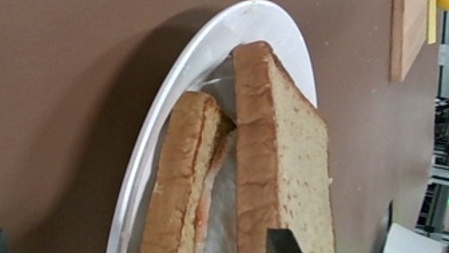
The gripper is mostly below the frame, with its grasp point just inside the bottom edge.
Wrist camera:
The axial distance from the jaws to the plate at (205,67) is 9 cm.
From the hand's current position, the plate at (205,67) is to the right.
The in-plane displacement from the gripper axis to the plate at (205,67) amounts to 3 cm to the right and 5 cm up.
